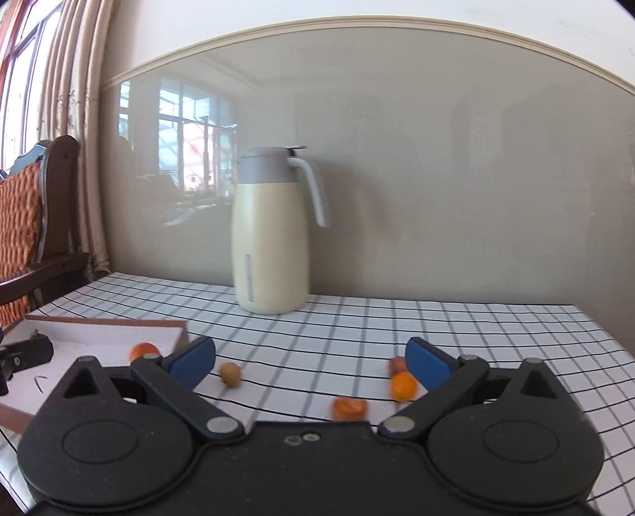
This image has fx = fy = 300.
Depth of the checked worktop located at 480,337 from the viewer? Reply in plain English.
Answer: The camera sees the checked worktop located at 480,337 at a depth of 407 millimetres.
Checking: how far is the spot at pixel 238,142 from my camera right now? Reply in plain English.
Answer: The spot at pixel 238,142 sits 586 millimetres from the camera.
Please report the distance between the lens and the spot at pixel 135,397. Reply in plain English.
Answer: The scene depth at the spot at pixel 135,397 is 71 millimetres.
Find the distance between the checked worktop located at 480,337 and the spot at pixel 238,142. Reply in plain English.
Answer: The actual distance between the checked worktop located at 480,337 and the spot at pixel 238,142 is close to 587 millimetres.
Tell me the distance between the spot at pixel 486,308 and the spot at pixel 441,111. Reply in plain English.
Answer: The estimated distance from the spot at pixel 441,111 to the spot at pixel 486,308 is 384 millimetres.
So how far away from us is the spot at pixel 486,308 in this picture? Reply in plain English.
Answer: The spot at pixel 486,308 lies at roughly 506 millimetres from the camera.
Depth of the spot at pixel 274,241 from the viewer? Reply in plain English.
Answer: The distance between the lens and the spot at pixel 274,241 is 471 millimetres.
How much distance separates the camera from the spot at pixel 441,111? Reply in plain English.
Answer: In camera coordinates, the spot at pixel 441,111 has a depth of 488 millimetres.
